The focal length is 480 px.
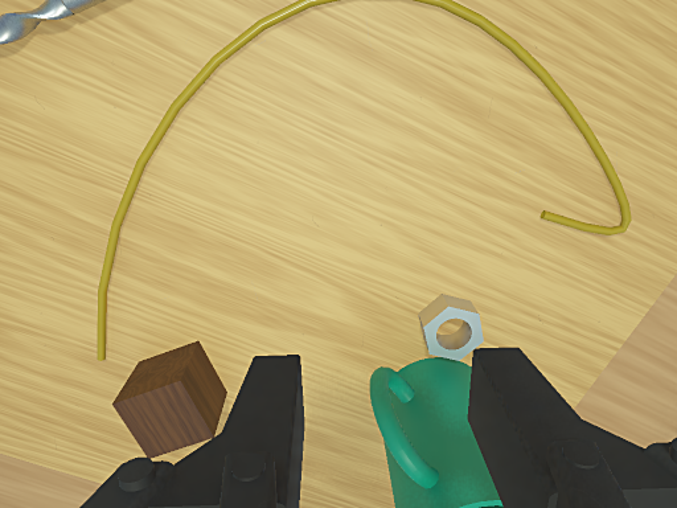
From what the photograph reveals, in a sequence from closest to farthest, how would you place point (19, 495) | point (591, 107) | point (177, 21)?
point (177, 21) < point (591, 107) < point (19, 495)

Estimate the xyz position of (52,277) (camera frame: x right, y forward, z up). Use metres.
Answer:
(-0.163, 0.272, -0.013)

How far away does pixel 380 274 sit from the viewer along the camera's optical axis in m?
0.278

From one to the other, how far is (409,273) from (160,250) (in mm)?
142

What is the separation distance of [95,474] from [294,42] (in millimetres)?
302

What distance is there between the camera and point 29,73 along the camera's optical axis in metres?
0.234

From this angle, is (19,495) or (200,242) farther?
(19,495)

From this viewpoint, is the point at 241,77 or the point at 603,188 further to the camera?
the point at 603,188

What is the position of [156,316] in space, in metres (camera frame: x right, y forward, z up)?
(-0.107, 0.283, -0.037)

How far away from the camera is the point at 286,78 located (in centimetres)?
23.9

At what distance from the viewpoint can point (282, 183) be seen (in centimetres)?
25.8

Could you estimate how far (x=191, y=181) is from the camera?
25.6 centimetres

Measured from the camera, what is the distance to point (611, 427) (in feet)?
1.066

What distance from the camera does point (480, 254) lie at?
27.6 centimetres

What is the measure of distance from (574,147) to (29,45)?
27.9cm

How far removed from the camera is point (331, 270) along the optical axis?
276 mm

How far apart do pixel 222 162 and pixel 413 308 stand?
138mm
